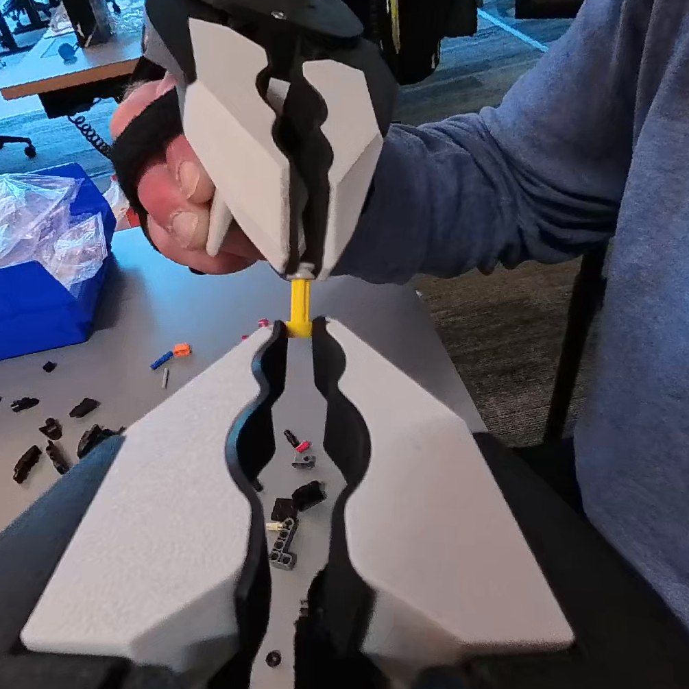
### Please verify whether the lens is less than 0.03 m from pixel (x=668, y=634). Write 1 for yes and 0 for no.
0

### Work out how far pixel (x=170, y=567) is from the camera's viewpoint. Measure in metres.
0.068

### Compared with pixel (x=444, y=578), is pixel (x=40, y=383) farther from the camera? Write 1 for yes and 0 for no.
1

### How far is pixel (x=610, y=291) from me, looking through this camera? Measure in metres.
0.361

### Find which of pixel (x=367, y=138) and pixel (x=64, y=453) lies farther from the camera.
pixel (x=64, y=453)

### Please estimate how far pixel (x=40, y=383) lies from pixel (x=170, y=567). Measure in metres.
0.500

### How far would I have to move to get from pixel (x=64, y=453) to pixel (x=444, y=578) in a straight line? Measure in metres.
0.432

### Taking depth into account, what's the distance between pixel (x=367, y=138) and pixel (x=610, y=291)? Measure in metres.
0.244

